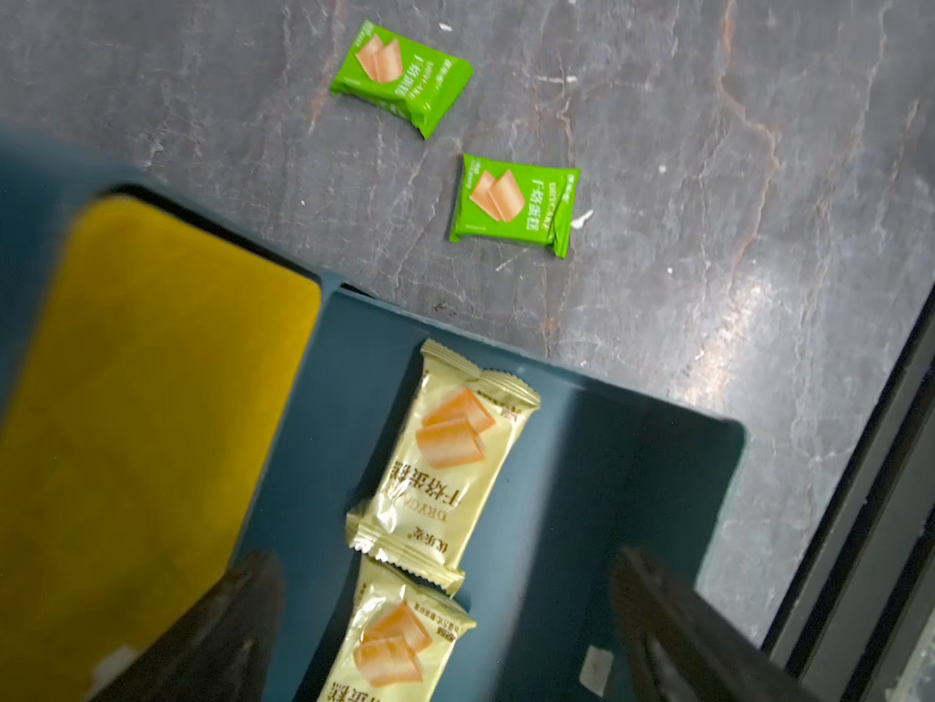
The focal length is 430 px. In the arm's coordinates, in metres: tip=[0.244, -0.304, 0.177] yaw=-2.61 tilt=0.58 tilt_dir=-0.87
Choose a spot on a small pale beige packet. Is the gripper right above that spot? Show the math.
Small pale beige packet: pixel (406, 624)
Going straight down, the gripper lands at: (468, 480)
Offset right in the image ≈ -0.026 m
Offset up in the image ≈ -0.053 m
Image right, in the arm's axes = (cos(yaw), sin(yaw)) = (cos(-2.61), sin(-2.61)) = (-0.862, -0.507)
Image up, in the arm's axes = (-sin(yaw), cos(yaw)) = (0.507, -0.862)
Move = offset right × image right + offset up × image up = -0.026 × (-0.862, -0.507) + (-0.053) × (0.507, -0.862) = (-0.004, 0.059) m
Goal = tip + move = (0.244, -0.304) + (-0.004, 0.059) = (0.240, -0.245) m
Length of the move = √((-0.004)² + 0.059²) = 0.059 m
Lined up (within 0.02 m)? 0.059 ≥ 0.02, so no
